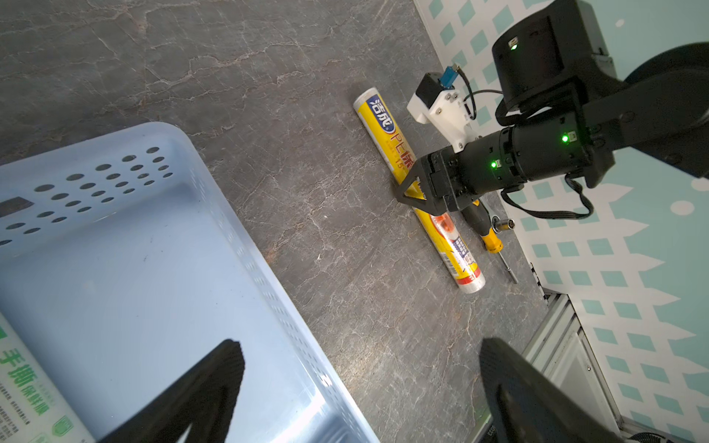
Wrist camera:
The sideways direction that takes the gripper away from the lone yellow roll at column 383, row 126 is left.
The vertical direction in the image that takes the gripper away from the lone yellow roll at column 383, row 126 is down.
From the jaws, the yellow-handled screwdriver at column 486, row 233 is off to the right as seen in the photo.
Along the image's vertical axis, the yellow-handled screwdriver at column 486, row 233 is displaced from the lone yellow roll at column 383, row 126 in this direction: down.
